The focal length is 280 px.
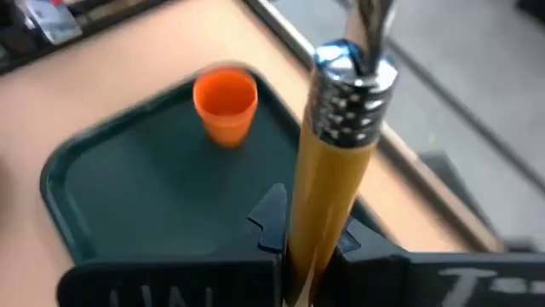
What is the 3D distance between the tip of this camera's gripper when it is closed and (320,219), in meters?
0.053

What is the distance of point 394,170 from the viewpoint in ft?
1.459

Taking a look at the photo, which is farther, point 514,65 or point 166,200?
point 514,65

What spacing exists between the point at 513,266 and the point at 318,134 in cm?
3.2

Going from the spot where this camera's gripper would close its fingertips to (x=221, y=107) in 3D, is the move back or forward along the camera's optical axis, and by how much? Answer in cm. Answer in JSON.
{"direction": "forward", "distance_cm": 30.1}

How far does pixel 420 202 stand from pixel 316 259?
0.433 meters

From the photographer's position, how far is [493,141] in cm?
158.4

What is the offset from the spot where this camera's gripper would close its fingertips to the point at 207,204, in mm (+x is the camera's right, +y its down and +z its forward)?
(-102, 54, 290)

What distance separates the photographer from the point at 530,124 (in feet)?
5.403

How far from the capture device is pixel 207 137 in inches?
17.17

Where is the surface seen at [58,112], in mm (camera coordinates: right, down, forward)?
(-329, -63, 425)

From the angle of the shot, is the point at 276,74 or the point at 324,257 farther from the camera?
the point at 276,74

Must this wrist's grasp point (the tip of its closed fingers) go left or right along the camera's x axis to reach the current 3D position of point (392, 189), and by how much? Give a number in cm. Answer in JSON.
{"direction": "right", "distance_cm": 18.0}

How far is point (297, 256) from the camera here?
0.211 ft

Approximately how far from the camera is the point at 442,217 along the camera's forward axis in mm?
426

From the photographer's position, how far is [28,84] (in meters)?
0.436

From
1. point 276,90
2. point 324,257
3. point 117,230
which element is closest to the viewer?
point 324,257

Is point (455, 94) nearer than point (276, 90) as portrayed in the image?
No

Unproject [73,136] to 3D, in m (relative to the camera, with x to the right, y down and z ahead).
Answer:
(-0.298, -0.027, 0.415)

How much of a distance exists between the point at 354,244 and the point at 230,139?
0.355 m

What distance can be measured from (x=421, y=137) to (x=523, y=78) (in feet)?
2.927

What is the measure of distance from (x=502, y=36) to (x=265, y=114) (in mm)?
2252

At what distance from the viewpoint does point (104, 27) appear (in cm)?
48.9

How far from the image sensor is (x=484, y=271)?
1.36 inches

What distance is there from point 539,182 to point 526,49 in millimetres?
948

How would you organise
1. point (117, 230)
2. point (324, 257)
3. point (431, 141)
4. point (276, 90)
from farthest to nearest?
point (431, 141) → point (276, 90) → point (117, 230) → point (324, 257)

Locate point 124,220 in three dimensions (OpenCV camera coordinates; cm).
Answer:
(-20.1, 9.1, 37.9)
